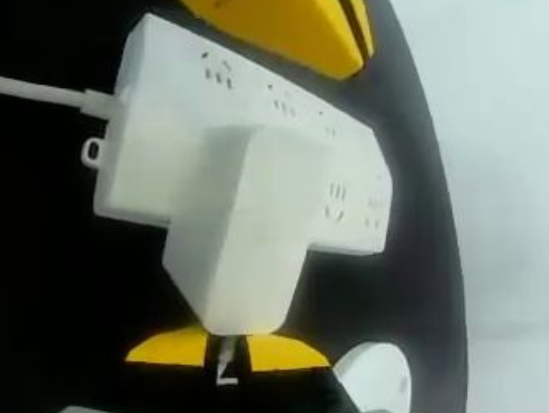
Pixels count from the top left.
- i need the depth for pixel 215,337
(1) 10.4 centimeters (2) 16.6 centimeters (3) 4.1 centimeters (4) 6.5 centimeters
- 1
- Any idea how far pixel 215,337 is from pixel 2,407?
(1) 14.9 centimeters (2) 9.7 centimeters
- 2
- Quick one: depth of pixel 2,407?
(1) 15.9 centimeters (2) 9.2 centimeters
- 2
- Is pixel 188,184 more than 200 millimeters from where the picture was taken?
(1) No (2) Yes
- 1
